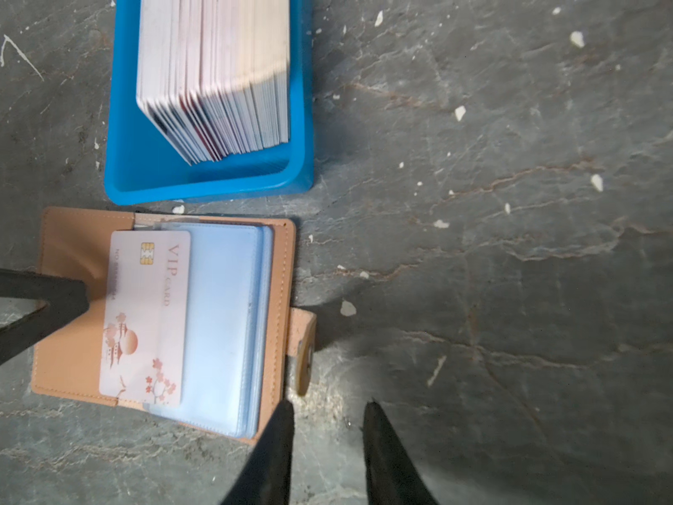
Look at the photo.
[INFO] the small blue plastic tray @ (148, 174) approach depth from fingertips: 3 inches
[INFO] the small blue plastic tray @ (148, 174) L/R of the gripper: Left
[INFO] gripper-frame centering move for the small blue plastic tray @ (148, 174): 4 inches to the left, 2 inches up
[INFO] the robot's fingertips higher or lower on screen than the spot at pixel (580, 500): Higher
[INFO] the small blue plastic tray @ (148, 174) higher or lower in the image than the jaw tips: Higher
